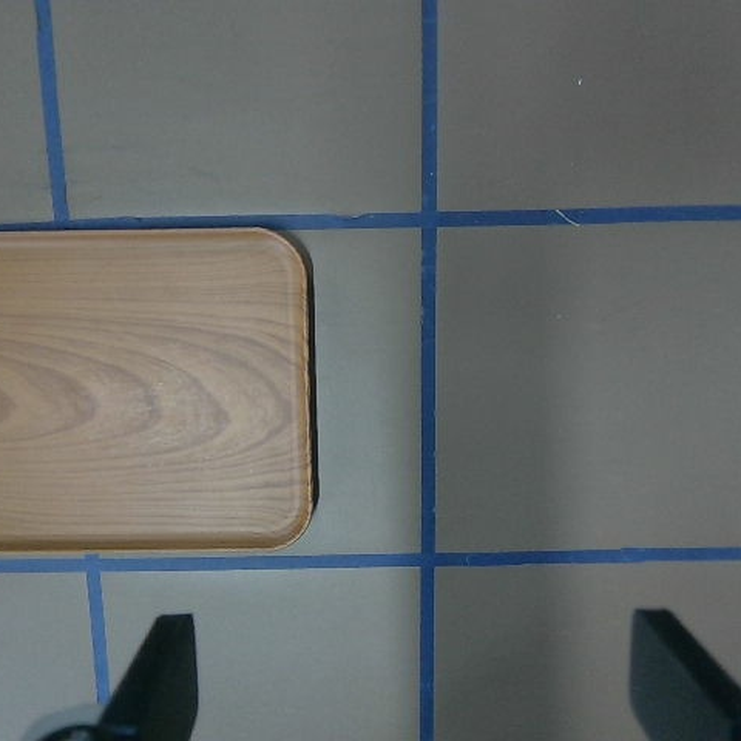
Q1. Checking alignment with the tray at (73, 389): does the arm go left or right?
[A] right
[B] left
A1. B

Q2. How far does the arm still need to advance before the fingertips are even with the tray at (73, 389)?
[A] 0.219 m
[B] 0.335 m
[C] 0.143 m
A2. B

